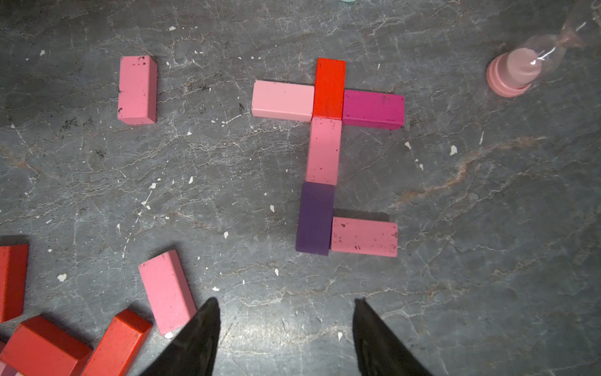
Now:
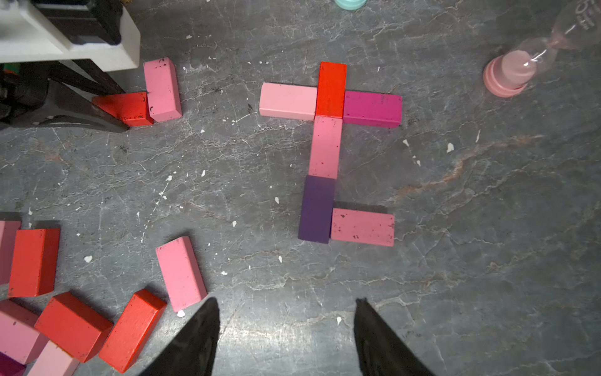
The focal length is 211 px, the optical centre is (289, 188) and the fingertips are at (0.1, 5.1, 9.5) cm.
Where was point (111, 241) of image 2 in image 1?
[88, 257]
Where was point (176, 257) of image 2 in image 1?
[162, 274]
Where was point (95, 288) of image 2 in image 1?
[71, 310]
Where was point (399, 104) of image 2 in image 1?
[401, 104]
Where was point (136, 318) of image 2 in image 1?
[118, 344]
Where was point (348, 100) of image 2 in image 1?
[347, 100]
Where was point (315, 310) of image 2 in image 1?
[315, 325]
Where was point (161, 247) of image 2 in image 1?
[144, 264]
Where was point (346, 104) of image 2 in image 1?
[345, 104]
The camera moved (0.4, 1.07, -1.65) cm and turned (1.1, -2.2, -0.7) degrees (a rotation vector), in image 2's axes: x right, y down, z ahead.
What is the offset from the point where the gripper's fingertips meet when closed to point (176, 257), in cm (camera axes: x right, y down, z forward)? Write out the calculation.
In image 1: (162, 274)
Lens distortion: small
Corrected for the turn = (162, 274) rotated by (-1.1, 2.2, 0.7) degrees = (171, 275)
Shift in y = 275 − 257 = 18 px
Pixels from centre = 275 − 188 = 87 px
Depth = (focal length × move down − pixels from centre × move ahead) ÷ shift = (211 × 1.07 − 87 × (-1.65)) ÷ 18 = (225.77 − (-143.55)) ÷ 18 = 369.32 ÷ 18 = 20.5 cm
Right of the camera ≈ -10.9 cm
Down from the camera ≈ 6.2 cm
From the fingertips = (right, down, depth) − fingertips = (-10.9, 6.2, 20.5) − (0.1, 5.1, 9.5) = (-11.0, 1.1, 11.0) cm
Between the fingers? no
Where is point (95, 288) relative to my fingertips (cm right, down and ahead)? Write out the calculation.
In image 1: (71, 310)
Lens distortion: small
Corrected for the turn = (71, 310) rotated by (-1.1, 2.2, 0.7) degrees = (83, 308)
Shift in y = 308 − 288 = 20 px
Pixels from centre = 308 − 188 = 120 px
Depth = (focal length × move down − pixels from centre × move ahead) ÷ shift = (211 × 1.07 − 120 × (-1.65)) ÷ 20 = (225.77 − (-198)) ÷ 20 = 423.77 ÷ 20 = 21.2 cm
Right of the camera ≈ -19.5 cm
Down from the camera ≈ 9.4 cm
From the fingertips = (right, down, depth) − fingertips = (-19.5, 9.4, 21.2) − (0.1, 5.1, 9.5) = (-19.6, 4.3, 11.7) cm
Between the fingers? no
